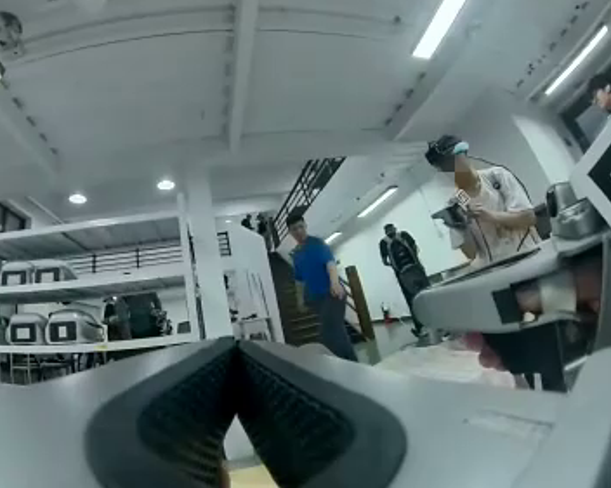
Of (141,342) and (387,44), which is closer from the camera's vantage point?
(141,342)

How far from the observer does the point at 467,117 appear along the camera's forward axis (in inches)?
139.20

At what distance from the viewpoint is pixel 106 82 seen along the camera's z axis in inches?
55.72

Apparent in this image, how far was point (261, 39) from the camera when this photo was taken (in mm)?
1637

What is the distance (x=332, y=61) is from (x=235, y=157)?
1.370 metres

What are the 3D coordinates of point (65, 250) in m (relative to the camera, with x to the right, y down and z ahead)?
(-2.099, 0.127, 1.697)

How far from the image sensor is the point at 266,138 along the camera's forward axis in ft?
9.178

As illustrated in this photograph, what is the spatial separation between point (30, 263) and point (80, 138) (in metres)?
1.331

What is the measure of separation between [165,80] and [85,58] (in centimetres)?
67.0

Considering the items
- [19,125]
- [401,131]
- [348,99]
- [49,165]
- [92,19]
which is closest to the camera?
[92,19]

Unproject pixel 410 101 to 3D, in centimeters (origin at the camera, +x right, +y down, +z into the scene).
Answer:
(133.7, -164.6, 290.9)

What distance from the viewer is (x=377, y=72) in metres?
2.378

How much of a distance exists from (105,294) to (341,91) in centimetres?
298.2

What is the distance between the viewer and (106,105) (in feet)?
5.294

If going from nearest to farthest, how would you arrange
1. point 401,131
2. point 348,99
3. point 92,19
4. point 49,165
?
point 92,19 → point 49,165 → point 348,99 → point 401,131

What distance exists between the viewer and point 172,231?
2.003 meters

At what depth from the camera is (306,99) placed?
97.20 inches

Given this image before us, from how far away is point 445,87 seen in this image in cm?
277.7

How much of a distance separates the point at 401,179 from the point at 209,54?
4.254 meters

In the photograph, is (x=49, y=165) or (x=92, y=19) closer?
(x=92, y=19)

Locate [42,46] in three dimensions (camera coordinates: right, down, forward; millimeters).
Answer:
(-1700, -1349, 867)

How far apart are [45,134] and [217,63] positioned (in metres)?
1.826
